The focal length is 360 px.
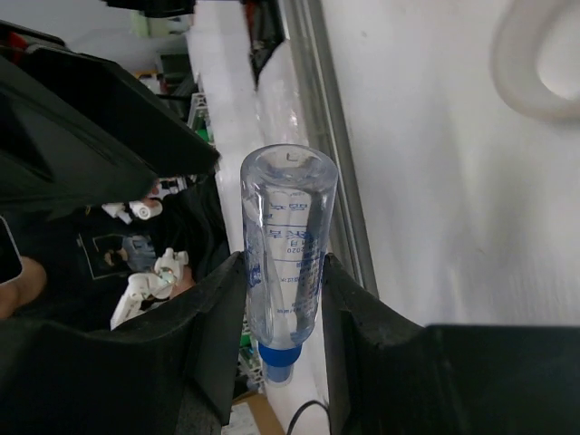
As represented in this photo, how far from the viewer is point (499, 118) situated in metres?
0.162

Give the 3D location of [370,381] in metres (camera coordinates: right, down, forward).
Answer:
(0.011, 0.025, 0.053)

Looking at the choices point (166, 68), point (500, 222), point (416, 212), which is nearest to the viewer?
point (500, 222)

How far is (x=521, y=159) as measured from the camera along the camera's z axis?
15.6cm

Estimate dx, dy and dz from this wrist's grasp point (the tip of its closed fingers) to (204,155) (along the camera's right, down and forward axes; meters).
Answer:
(-0.041, -0.049, 0.029)

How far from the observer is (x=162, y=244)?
3.787ft

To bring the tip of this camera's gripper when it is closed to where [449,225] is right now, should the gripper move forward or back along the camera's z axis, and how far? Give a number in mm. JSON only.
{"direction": "forward", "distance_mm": 54}

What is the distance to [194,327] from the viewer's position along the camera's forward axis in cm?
7.5

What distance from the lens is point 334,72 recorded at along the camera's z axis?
0.941 feet

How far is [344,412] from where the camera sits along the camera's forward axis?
73mm

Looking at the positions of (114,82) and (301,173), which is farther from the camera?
(114,82)

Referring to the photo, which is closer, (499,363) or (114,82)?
(499,363)

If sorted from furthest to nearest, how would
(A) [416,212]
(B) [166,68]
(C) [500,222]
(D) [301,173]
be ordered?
(B) [166,68] → (A) [416,212] → (C) [500,222] → (D) [301,173]

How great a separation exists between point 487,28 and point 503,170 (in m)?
0.065

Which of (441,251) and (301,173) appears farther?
(441,251)

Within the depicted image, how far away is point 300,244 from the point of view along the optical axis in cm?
11.7

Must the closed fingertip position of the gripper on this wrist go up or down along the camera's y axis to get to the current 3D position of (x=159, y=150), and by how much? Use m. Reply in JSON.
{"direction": "up", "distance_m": 0.051}

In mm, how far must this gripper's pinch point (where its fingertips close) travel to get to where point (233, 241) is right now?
704

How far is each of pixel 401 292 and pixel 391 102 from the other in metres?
0.133

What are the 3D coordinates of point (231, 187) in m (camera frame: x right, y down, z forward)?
(-0.138, -0.058, 0.737)

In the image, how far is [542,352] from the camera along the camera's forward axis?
1.26 inches

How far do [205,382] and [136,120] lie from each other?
0.141 metres

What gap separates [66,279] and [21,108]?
0.990m

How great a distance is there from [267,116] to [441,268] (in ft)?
0.979

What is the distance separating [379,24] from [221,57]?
45.9 cm

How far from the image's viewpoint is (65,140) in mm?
118

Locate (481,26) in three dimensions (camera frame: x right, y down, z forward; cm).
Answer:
(8.4, -8.6, 16.1)
